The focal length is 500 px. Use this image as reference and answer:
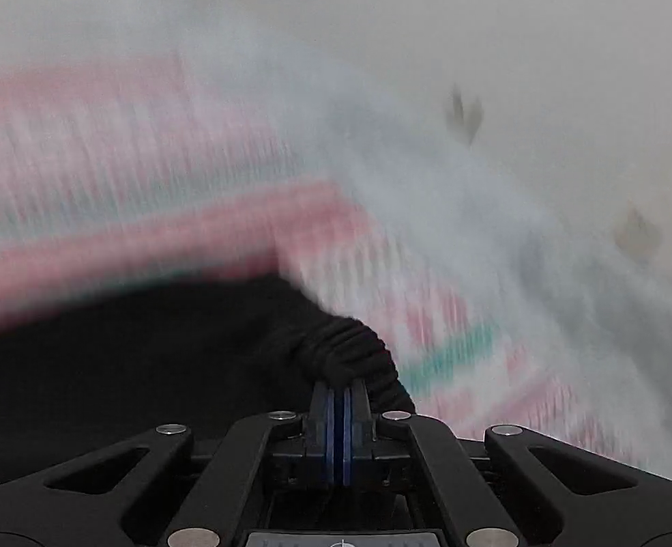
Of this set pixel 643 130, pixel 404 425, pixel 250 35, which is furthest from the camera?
pixel 643 130

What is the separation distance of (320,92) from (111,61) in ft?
0.732

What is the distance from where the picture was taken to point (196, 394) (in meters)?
0.154

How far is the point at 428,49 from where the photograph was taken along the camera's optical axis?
1.143 metres

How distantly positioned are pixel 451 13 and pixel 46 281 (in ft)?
3.679

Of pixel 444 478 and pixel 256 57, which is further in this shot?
pixel 256 57

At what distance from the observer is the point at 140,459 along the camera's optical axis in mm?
81

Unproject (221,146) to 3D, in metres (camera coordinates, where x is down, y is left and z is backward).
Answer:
(-0.087, 0.079, -0.338)

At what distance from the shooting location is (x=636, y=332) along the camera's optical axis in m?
0.263

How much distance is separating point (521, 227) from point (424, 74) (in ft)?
3.147

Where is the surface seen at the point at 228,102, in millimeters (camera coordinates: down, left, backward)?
(-141, 89, -403)

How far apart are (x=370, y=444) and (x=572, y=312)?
21.5cm

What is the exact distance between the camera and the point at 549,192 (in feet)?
3.291

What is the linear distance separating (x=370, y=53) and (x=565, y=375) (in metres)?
1.231

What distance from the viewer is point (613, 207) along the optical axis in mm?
899

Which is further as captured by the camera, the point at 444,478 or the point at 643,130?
the point at 643,130

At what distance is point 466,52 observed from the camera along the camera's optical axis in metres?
1.066

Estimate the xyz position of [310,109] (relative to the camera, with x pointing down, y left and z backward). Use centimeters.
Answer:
(-13.7, 2.2, -41.6)

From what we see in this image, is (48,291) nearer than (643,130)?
Yes

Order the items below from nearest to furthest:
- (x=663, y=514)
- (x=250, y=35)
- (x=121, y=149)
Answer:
(x=663, y=514)
(x=121, y=149)
(x=250, y=35)

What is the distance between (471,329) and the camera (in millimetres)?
245

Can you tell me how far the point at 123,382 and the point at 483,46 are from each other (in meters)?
1.103

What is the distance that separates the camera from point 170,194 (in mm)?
281
